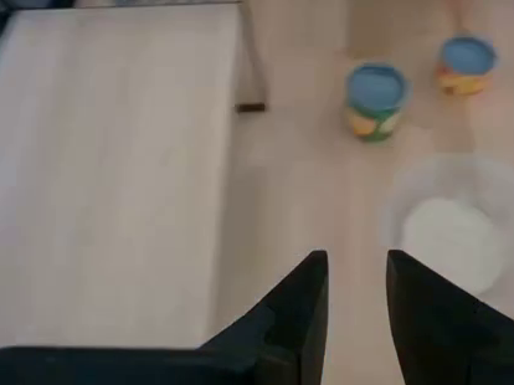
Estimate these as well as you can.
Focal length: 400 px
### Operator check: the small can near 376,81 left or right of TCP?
right

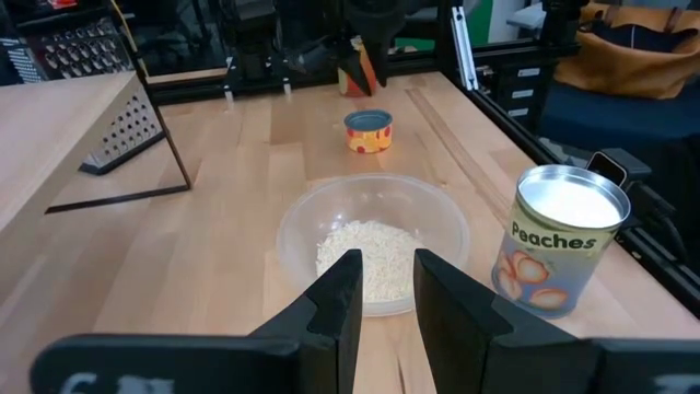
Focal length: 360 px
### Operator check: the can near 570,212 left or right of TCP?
right

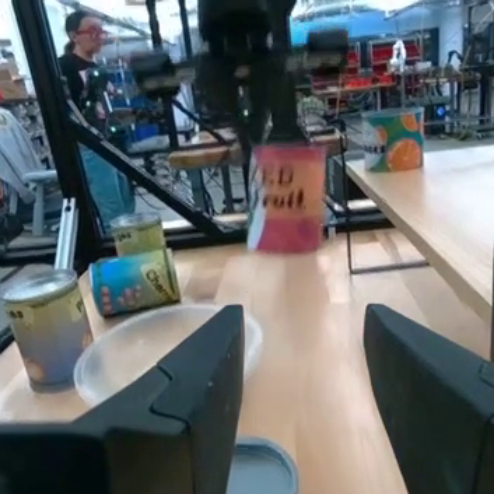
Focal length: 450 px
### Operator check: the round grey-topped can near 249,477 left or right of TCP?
left

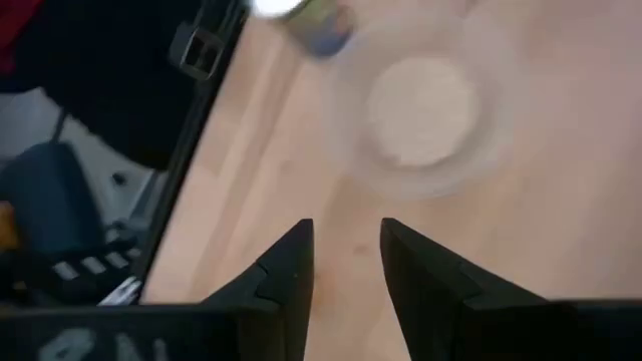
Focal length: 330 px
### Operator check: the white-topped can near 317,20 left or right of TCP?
left

